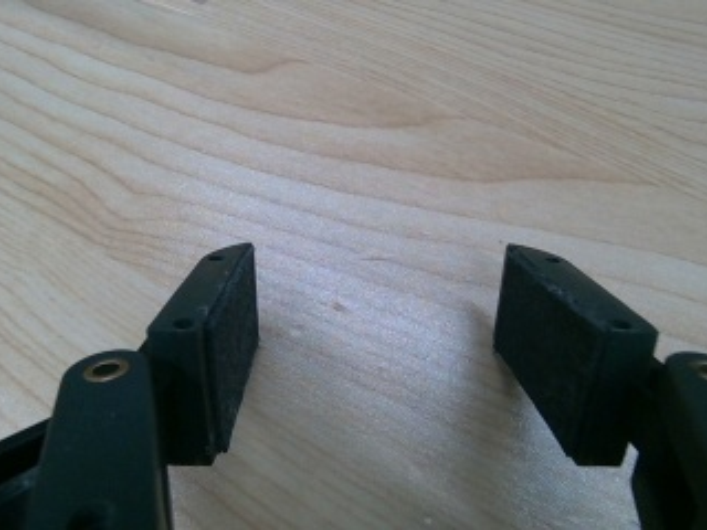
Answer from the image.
distance camera the point at <16, 69>
Roughly is fine. 15 cm or so.
Find the depth of the point at <542, 56>. Roughly is fine. About 16 cm.
Less than 10 cm from the camera: is that where the point at <115, 76> is? No
From the camera, how far is the point at <69, 177>? Roughly is fine. 13 cm from the camera.
Is the point at <38, 330> less than 6 cm away from where the picture was taken? No
So how far is the point at <115, 76> from the point at <16, 69>? Roughly is fine. Close to 3 cm.
For the point at <577, 502> and the point at <577, 316>, which is farther from the camera? Farther: the point at <577, 502>
